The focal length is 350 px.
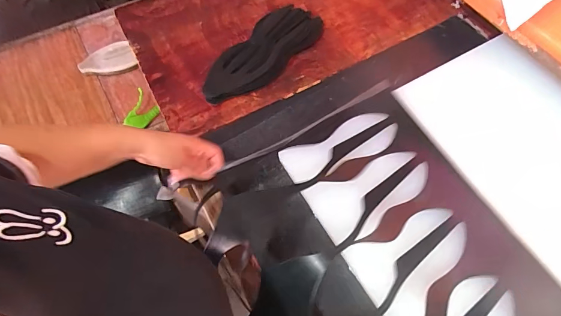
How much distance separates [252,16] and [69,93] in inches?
22.87

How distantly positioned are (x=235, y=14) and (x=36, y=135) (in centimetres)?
49.1

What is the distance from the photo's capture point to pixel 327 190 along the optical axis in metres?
0.509

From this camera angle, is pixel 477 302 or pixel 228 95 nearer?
pixel 477 302

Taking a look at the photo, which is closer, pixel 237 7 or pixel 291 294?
pixel 291 294

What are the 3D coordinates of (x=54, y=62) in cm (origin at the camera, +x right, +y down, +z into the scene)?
(-63.4, -27.1, 103.6)

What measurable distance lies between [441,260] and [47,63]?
1.124 metres

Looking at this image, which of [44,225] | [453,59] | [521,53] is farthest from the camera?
[453,59]

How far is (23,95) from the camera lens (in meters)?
1.008

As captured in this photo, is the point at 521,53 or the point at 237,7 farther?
the point at 237,7

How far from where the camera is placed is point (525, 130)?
1.825 ft

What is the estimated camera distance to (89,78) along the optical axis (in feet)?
3.298

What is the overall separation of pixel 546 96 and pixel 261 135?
476mm

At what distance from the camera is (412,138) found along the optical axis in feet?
1.792

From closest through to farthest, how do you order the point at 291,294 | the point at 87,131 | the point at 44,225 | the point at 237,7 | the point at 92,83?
the point at 44,225
the point at 291,294
the point at 87,131
the point at 237,7
the point at 92,83

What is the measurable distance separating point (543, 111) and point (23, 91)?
1.232 m

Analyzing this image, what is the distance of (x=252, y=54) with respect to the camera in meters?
0.663

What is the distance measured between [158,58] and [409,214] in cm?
56.6

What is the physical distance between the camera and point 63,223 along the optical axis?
24.2 cm

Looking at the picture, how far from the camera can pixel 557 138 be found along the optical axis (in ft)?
1.720

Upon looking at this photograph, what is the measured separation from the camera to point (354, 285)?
0.457 metres

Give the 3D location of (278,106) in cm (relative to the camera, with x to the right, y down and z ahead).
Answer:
(-0.1, -9.4, 63.4)

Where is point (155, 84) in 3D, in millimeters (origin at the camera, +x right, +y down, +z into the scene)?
(-238, -142, 690)
